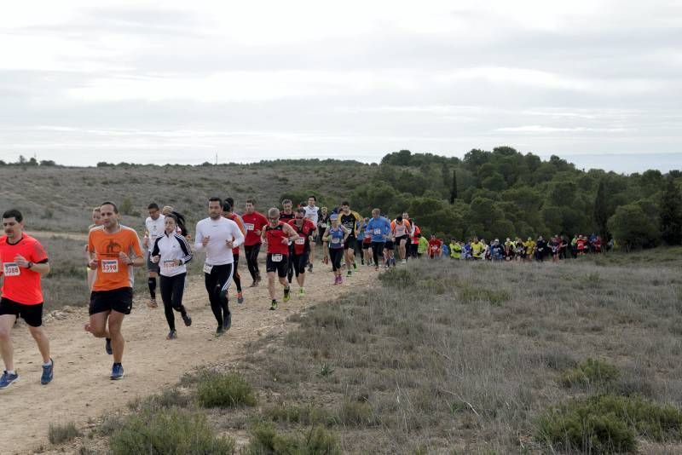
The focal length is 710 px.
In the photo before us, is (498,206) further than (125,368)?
Yes

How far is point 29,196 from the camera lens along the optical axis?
155ft

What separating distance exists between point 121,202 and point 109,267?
44.6 meters

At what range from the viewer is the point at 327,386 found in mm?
8117

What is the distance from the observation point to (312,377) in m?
8.53

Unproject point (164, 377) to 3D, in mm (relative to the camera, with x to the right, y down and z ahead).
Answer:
(-2229, 1885, 8984)

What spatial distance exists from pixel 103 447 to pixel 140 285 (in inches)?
434

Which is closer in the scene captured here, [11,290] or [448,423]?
[448,423]

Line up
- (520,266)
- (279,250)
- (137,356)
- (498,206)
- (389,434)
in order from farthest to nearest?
(498,206) → (520,266) → (279,250) → (137,356) → (389,434)

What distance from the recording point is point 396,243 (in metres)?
21.9

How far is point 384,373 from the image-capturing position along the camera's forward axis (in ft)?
27.9

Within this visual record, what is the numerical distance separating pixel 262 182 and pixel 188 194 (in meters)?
18.3

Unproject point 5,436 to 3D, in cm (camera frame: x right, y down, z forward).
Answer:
(-316, 197, 671)

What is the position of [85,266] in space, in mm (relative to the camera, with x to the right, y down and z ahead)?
(-6798, 1033, 18984)

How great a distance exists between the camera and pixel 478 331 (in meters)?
11.6

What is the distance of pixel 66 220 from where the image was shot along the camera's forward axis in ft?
127

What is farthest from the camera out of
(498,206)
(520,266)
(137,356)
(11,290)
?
(498,206)

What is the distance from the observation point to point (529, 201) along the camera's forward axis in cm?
7462

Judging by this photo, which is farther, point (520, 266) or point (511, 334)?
point (520, 266)

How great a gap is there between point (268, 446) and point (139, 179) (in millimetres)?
66968

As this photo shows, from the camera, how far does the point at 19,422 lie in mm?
7129

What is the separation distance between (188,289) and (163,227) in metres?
3.67

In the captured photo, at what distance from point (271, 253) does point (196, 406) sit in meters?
6.38
